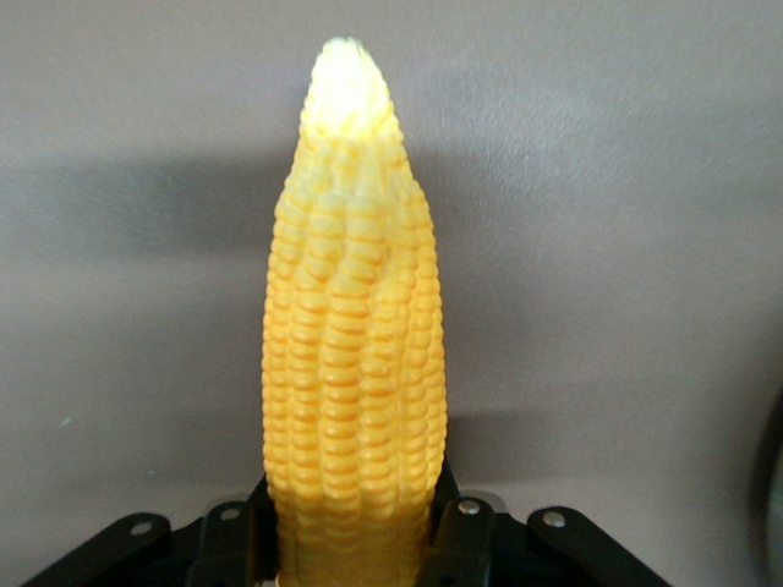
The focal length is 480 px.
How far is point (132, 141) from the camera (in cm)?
13.8
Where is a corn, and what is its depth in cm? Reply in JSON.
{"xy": [351, 366], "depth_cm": 10.9}
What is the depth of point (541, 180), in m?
0.14
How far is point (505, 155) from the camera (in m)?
0.14
